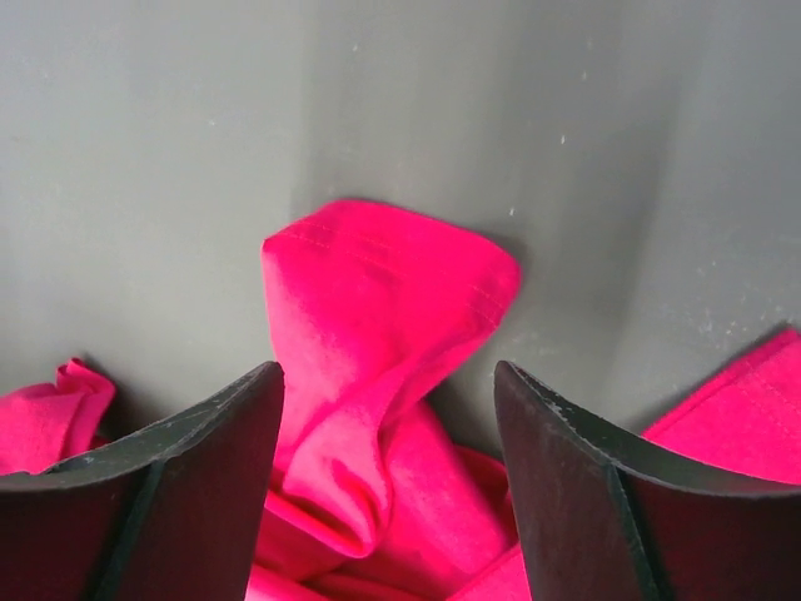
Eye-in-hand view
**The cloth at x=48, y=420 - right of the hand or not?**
no

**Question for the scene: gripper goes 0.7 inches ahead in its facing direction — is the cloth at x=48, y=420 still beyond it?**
yes

